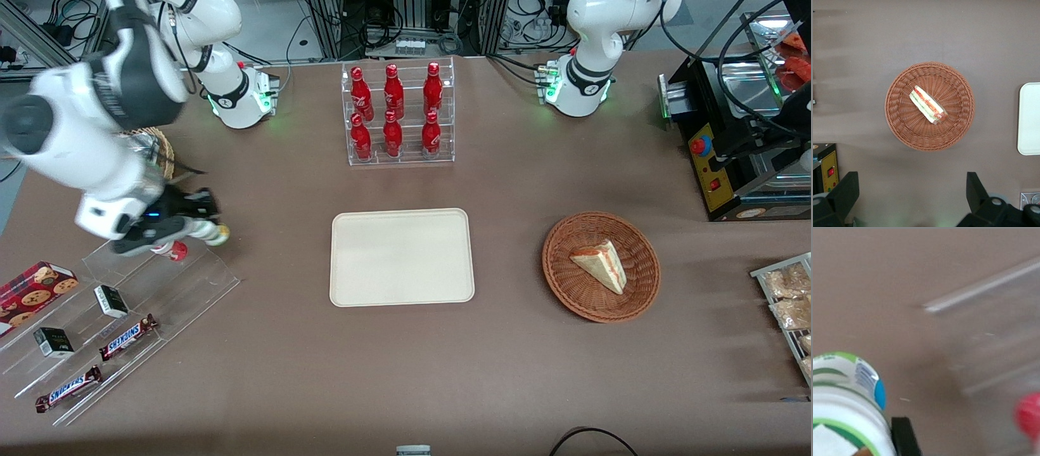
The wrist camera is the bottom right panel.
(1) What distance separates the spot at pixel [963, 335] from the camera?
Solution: That's 49.2 cm.
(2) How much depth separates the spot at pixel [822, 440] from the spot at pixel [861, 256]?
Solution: About 32.5 cm.
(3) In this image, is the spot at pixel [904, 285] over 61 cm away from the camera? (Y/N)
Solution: N
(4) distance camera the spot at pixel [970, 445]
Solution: The depth is 53.1 cm.
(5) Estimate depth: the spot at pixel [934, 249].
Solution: It's roughly 46.1 cm from the lens.
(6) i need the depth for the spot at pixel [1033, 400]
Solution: 42.0 cm.
